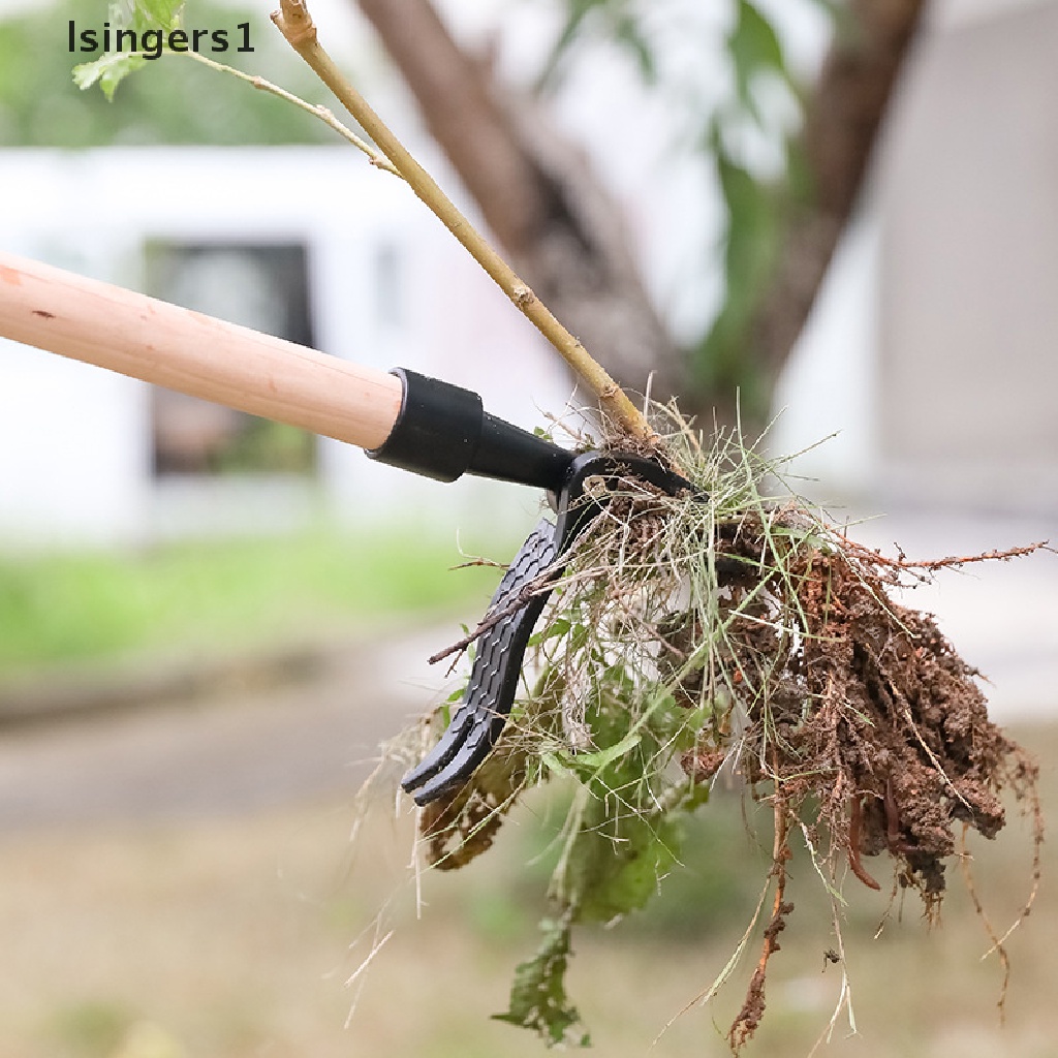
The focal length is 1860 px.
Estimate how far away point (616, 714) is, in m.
0.674
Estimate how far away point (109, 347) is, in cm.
56.3
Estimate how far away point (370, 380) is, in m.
0.594
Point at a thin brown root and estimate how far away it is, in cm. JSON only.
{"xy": [770, 934], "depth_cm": 60.0}
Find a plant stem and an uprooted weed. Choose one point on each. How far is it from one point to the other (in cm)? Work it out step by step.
Plant stem: at (304, 105), depth ≈ 60.1 cm
Uprooted weed: at (743, 704), depth ≈ 63.1 cm
Gap in the image plane ≈ 24.4 cm
Depth gap = 63.1 - 60.1 = 3.0 cm
Total distance = sqrt(gap in the image plane^2 + depth gap^2) = sqrt(24.4^2 + 3.0^2) = 24.6 cm
